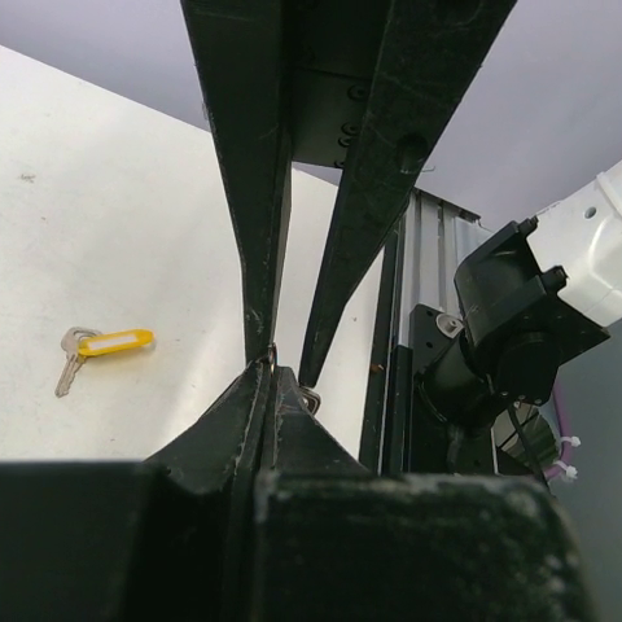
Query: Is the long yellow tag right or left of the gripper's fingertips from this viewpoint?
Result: Left.
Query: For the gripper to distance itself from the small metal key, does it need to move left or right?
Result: Right.
